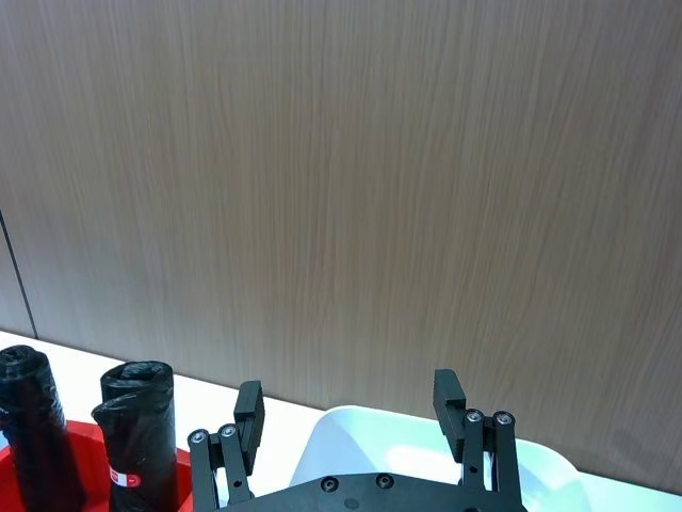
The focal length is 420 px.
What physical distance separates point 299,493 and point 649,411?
399 millimetres

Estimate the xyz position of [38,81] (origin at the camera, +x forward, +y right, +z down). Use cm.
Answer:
(43.7, -31.5, -18.4)

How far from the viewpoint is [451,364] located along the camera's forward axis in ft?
1.37

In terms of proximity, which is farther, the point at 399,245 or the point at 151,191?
the point at 151,191

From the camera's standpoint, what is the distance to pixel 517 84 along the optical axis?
12.17 inches

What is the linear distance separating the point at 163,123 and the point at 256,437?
363 mm

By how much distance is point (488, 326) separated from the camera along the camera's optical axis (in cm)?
39.0

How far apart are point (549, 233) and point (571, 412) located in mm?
183

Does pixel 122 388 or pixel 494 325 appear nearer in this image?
pixel 122 388

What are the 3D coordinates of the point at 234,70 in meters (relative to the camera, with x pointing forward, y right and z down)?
(0.371, -0.092, -0.165)

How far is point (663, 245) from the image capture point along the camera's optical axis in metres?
0.32

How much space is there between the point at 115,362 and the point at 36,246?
0.18m

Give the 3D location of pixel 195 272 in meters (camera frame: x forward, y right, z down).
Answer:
(0.471, -0.161, 0.018)

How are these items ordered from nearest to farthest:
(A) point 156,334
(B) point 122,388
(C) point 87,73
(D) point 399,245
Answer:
(B) point 122,388
(D) point 399,245
(C) point 87,73
(A) point 156,334

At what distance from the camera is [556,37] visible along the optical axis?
0.29 metres

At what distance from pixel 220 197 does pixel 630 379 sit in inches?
16.42

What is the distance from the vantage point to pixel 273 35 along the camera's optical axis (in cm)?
35.0

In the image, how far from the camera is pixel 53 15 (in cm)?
40.4

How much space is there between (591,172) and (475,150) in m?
0.09

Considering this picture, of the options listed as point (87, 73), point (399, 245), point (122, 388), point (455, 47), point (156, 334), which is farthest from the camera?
point (156, 334)

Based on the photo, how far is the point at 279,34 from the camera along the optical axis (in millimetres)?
348

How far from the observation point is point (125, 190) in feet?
1.50

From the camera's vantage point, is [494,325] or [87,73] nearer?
[494,325]
